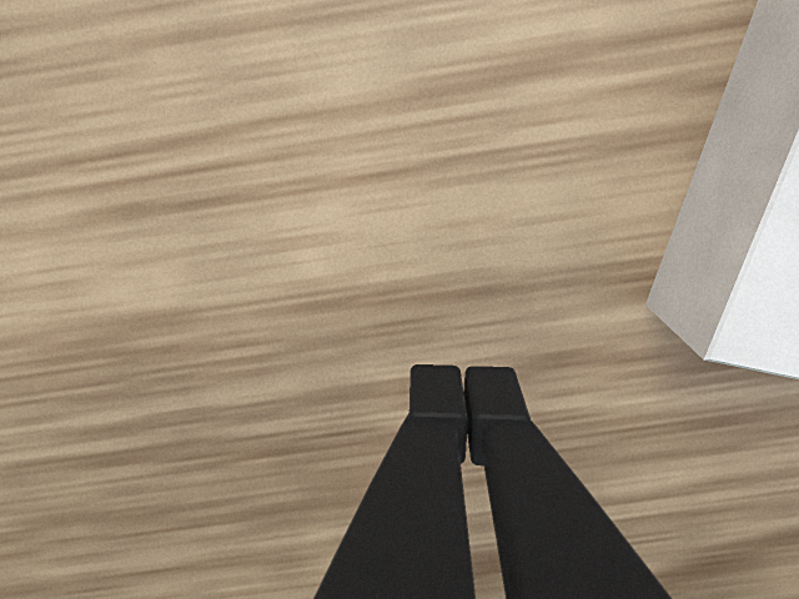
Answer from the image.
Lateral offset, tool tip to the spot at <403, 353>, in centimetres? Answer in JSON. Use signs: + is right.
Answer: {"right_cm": -1.2}
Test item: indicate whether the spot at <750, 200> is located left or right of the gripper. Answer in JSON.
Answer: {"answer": "right"}
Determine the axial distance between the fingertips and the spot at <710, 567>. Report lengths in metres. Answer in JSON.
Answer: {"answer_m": 0.072}
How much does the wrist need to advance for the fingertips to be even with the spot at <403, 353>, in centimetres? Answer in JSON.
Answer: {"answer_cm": 6.6}
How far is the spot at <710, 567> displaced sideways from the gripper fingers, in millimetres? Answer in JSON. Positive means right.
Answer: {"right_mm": 90}
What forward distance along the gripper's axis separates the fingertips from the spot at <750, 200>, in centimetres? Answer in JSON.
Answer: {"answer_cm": 3.7}
